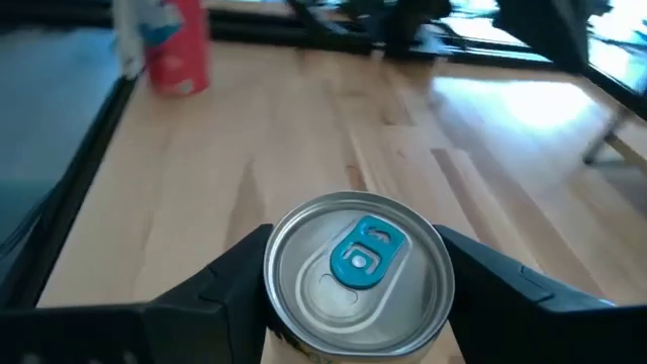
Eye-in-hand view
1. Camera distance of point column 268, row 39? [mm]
Around 477mm.
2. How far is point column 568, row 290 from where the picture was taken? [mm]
Around 64mm.
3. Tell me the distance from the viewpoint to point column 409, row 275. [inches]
Around 3.4in.
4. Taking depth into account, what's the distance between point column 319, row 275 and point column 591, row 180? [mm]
Around 424mm.
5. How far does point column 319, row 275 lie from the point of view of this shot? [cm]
Around 8.3cm.
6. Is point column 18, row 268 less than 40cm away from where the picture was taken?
Yes.
